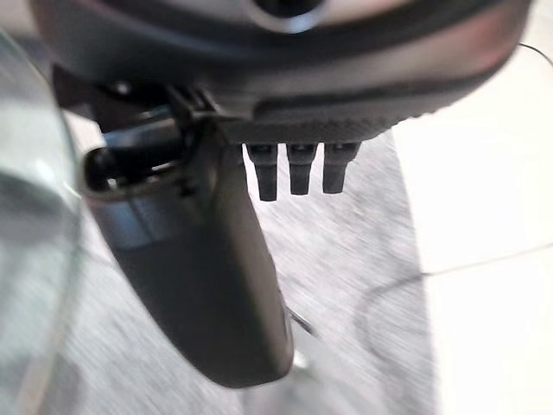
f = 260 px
- Depth order question: does pixel (410, 99) come after pixel (226, 357) going away from the camera? (yes/no)
- No.
- Figure out whether pixel (192, 306) or pixel (511, 227) is nearer the camera. Answer in a sentence.
- Between pixel (511, 227) and pixel (192, 306), the one that comes first in depth is pixel (192, 306).
- distance from pixel (226, 357) to pixel (353, 83), in m? Answer in a sentence.
- The estimated distance from pixel (353, 83) to pixel (226, 357) is 0.080 m.
- nearer the camera? pixel (353, 83) or pixel (38, 118)
Answer in a sentence.
- Of pixel (353, 83) and pixel (38, 118), the camera is closer to pixel (353, 83).
- Camera distance of pixel (384, 147), in m? Answer in a sentence.
- The range from the camera to pixel (384, 147) is 0.628 m.
- Length of the straight line joining pixel (384, 147) and pixel (192, 306), in m? Answer in a sentence.
- A straight line from pixel (384, 147) to pixel (192, 306) would be 0.656 m long.
- For the log: distance between pixel (38, 118) and pixel (410, 99), in m? Answer in a sentence.
- The distance separating pixel (38, 118) and pixel (410, 99) is roughly 0.265 m.
